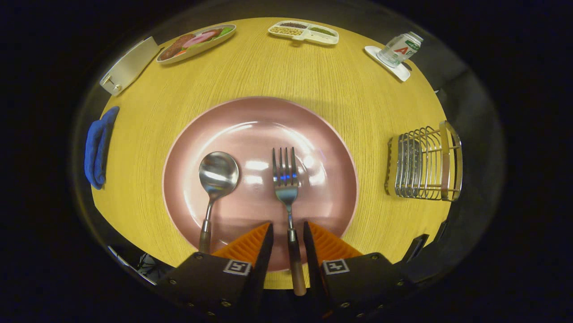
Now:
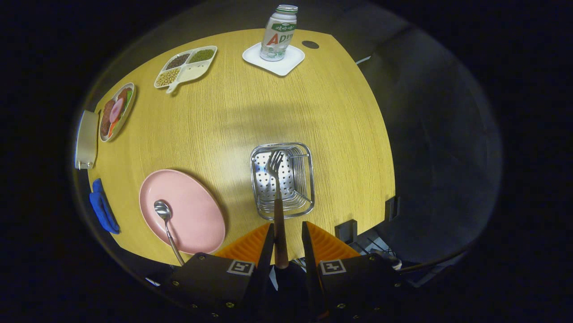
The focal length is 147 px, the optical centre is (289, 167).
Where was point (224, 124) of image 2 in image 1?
[361, 94]
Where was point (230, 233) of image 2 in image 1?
hidden
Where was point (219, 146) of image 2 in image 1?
[356, 112]
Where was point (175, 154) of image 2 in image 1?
[289, 97]
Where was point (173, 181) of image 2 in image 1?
[277, 126]
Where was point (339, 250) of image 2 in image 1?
on the gripper
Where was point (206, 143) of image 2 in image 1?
[341, 103]
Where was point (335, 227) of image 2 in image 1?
[416, 240]
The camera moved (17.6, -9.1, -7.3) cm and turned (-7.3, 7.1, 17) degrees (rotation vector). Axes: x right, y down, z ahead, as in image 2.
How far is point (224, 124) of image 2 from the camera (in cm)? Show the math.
Match in image 1: (361, 94)
Lens distortion: too large to triangulate
Depth by eye: about 25.7 cm
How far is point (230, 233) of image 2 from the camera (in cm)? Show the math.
Match in image 1: hidden, so can't triangulate
Depth by eye: about 25.3 cm
